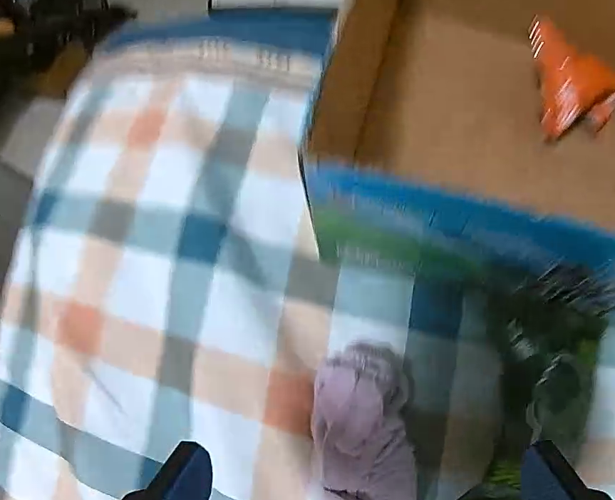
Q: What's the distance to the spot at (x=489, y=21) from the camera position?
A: Approximately 304 millimetres.
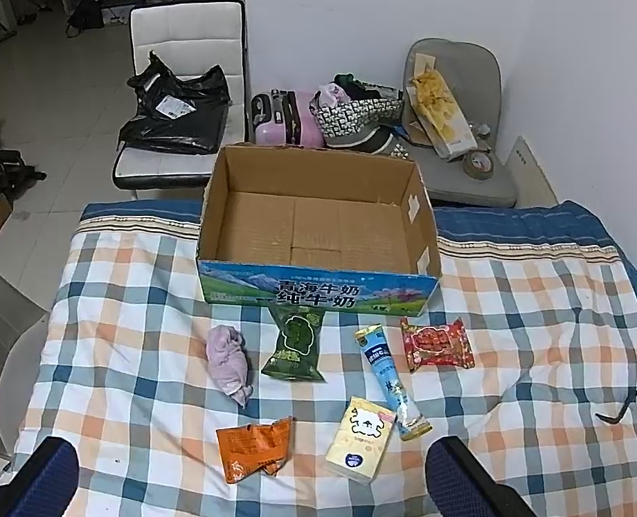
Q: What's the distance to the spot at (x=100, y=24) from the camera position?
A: Approximately 3198 millimetres.
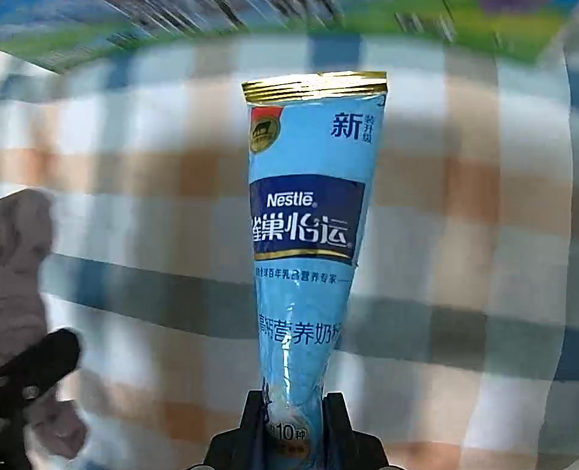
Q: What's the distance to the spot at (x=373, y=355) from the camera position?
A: Approximately 168 millimetres.
